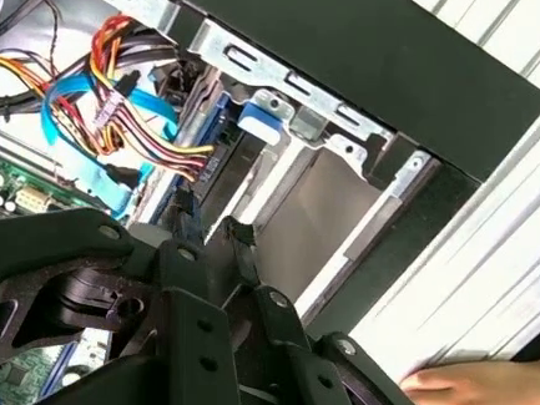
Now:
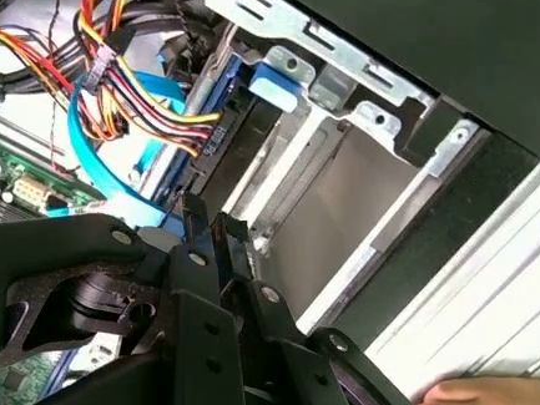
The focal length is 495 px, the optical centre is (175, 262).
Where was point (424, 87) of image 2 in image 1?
[385, 125]
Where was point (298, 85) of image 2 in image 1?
[280, 121]
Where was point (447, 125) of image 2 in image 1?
[404, 155]
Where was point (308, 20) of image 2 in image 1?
[288, 72]
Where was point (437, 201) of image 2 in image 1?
[398, 218]
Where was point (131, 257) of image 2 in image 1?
moved
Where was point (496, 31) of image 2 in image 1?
[442, 82]
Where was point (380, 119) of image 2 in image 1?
[350, 148]
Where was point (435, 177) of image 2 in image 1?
[396, 198]
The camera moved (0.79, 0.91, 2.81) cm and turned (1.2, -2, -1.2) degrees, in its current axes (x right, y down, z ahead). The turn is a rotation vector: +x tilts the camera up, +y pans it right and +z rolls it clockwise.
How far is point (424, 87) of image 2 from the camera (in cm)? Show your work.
In image 1: (385, 125)
Lens distortion: small
With the camera's turn undone = (385, 125) rotated by (-1.2, 2, 1.2) degrees = (407, 139)
Shift in y = 139 - 87 = 52 px
Pixels from centre = 139 - 262 = -123 px
Depth = (focal length × move down - pixels from centre × move ahead) / shift = (495 × 0.91 - (-123) × 2.81) / 52 = (450.45 - (-345.63)) / 52 = 796.08 / 52 = 15.3 cm
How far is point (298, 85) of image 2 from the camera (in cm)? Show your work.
In image 1: (280, 121)
Lens distortion: small
With the camera's turn undone = (280, 121) rotated by (-1.2, 2, 1.2) degrees = (300, 133)
Shift in y = 133 - 85 = 48 px
Pixels from centre = 133 - 262 = -129 px
Depth = (focal length × move down - pixels from centre × move ahead) / shift = (495 × 0.91 - (-129) × 2.81) / 48 = (450.45 - (-362.49)) / 48 = 812.94 / 48 = 16.9 cm
